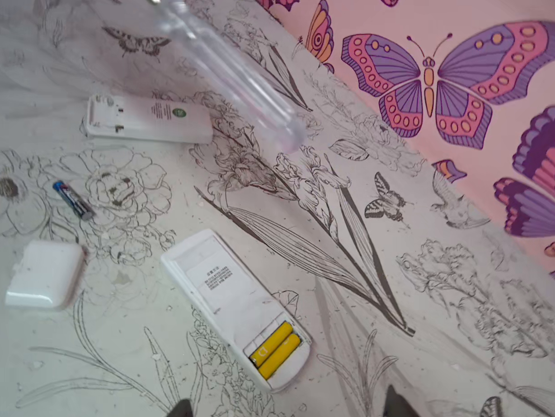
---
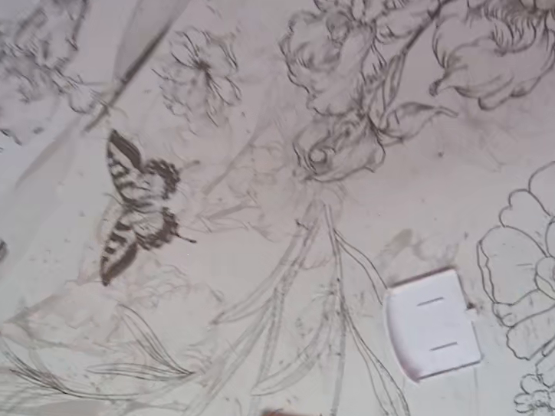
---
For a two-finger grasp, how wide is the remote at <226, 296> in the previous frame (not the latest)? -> Roughly 5.6 centimeters
